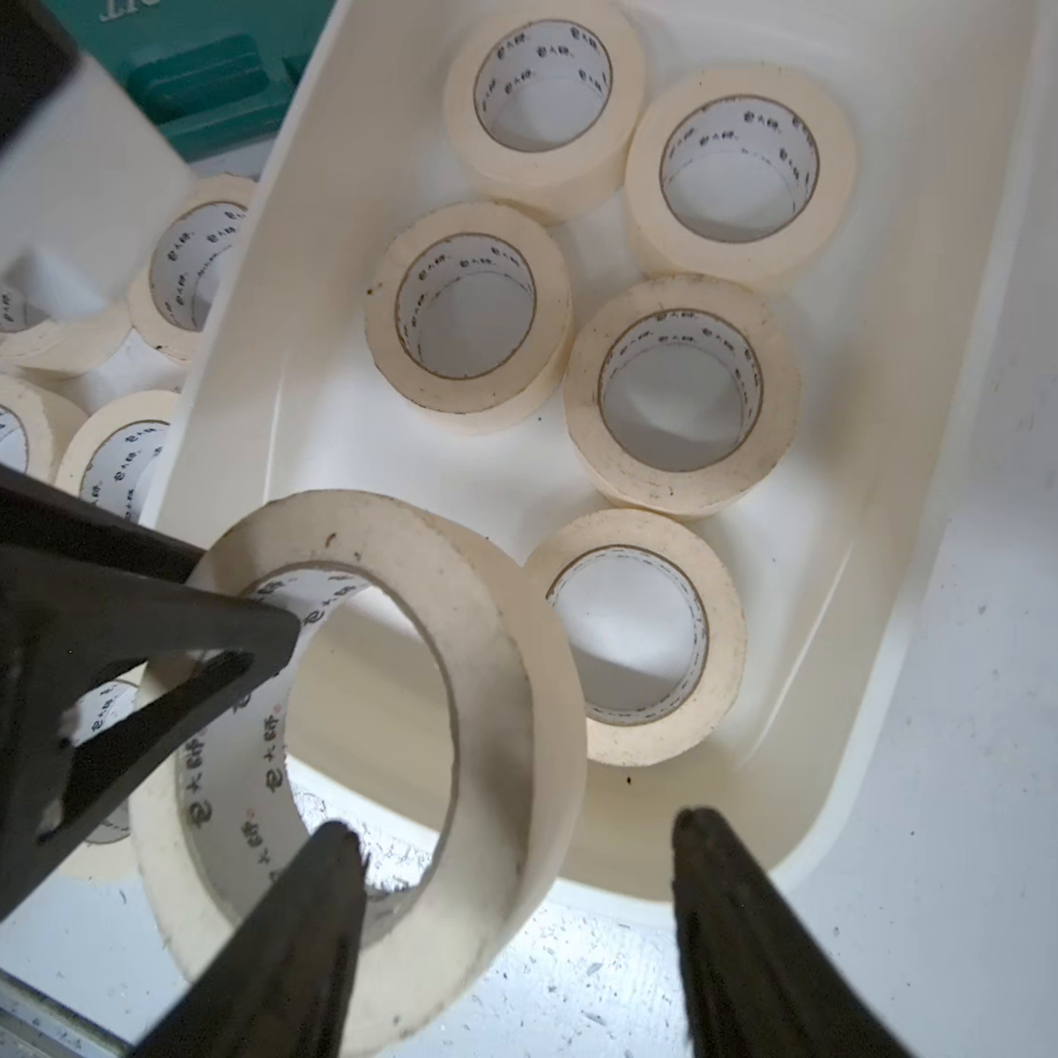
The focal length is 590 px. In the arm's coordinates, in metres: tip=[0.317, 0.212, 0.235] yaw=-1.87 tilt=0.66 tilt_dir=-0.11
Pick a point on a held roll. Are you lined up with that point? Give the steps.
Held roll: at (501, 659)
Where the gripper would land, going straight down: (521, 820)
Gap right in the picture ≈ -0.004 m
Gap up in the picture ≈ 0.028 m
Picture right, in the arm's axes = (cos(yaw), sin(yaw)) = (cos(-1.87), sin(-1.87)) = (-0.295, -0.956)
Picture up, in the arm's axes = (-sin(yaw), cos(yaw)) = (0.956, -0.295)
Move = gap right × picture right + gap up × picture up = -0.004 × (-0.295, -0.956) + 0.028 × (0.956, -0.295) = (0.028, -0.004) m
Target = tip + move = (0.317, 0.212) + (0.028, -0.004) = (0.345, 0.208) m
Distance to move = √(0.028² + (-0.004)²) = 0.028 m
Lined up (within 0.02 m)? 0.028 ≥ 0.02, so no
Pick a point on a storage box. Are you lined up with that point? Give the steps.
Storage box: at (867, 642)
Where the gripper would land, going straight down: (521, 820)
Gap right in the picture ≈ 0.120 m
Gap up in the picture ≈ 0.032 m
Picture right, in the arm's axes = (cos(yaw), sin(yaw)) = (cos(-1.87), sin(-1.87)) = (-0.295, -0.956)
Picture up, in the arm's axes = (-sin(yaw), cos(yaw)) = (0.956, -0.295)
Move = gap right × picture right + gap up × picture up = 0.120 × (-0.295, -0.956) + 0.032 × (0.956, -0.295) = (-0.005, -0.124) m
Target = tip + move = (0.317, 0.212) + (-0.005, -0.124) = (0.312, 0.088) m
Distance to move = √((-0.005)² + (-0.124)²) = 0.124 m
Lined up (within 0.02 m)? 0.124 ≥ 0.02, so no
